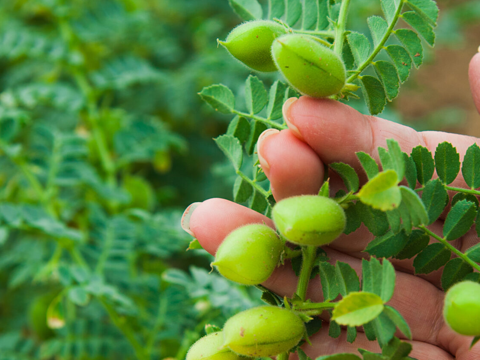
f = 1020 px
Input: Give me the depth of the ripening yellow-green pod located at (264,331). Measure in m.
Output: Close to 0.277 m.
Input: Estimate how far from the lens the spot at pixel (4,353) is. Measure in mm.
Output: It's about 422 mm away.
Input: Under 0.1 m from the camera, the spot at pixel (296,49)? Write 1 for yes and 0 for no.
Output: 0
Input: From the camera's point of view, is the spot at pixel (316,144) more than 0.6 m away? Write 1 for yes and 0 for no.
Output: 0
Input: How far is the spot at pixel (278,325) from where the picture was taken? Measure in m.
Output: Approximately 0.279 m.
